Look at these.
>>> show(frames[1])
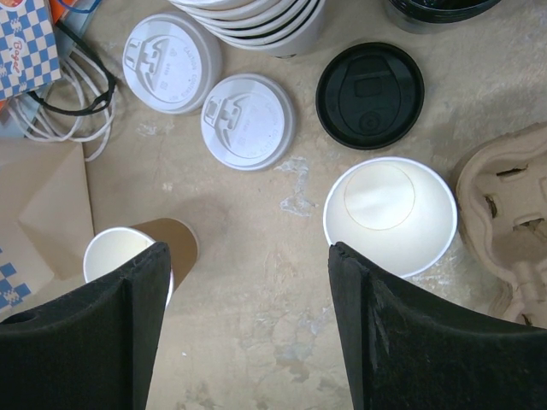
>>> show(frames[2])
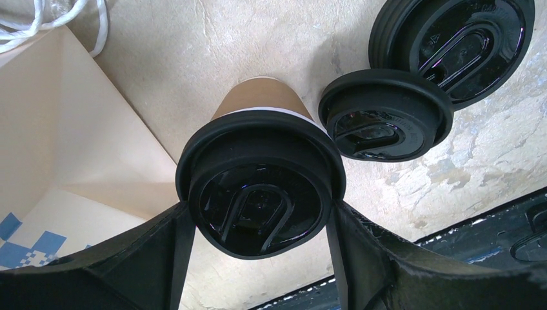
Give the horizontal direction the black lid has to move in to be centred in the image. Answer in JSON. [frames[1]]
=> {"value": "left"}
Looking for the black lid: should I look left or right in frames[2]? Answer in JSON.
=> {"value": "right"}
